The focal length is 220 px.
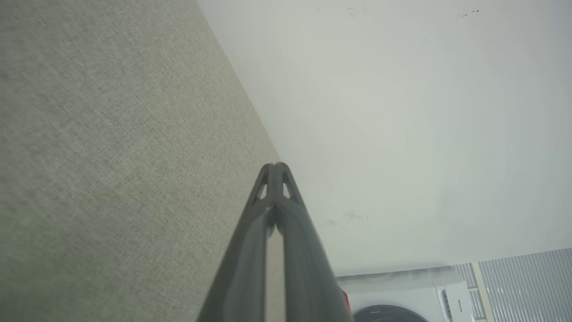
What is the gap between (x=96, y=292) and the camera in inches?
4.87

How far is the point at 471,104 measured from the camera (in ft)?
1.91

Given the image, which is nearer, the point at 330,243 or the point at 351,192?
the point at 351,192

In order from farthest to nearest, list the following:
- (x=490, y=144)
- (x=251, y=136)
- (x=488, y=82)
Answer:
(x=490, y=144) → (x=488, y=82) → (x=251, y=136)

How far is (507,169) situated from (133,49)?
3.318 ft

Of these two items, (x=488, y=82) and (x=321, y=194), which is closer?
(x=488, y=82)

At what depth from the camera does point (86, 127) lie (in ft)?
0.45

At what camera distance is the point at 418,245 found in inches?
39.30

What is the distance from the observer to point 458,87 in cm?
56.2

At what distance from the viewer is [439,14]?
47.4cm

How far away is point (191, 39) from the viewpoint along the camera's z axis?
265 mm

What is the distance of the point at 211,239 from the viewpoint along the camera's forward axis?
213mm

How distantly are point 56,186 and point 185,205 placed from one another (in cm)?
9.2

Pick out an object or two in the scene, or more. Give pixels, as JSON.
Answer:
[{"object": "white washing machine", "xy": [411, 294]}, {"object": "ribbed grey panel", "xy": [527, 281]}]

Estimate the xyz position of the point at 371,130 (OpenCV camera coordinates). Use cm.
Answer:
(25.9, -7.1, 66.9)

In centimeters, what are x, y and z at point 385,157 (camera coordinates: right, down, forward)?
(32.7, 1.2, 72.3)

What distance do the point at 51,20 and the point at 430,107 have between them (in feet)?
2.40

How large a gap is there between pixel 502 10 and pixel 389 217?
740mm
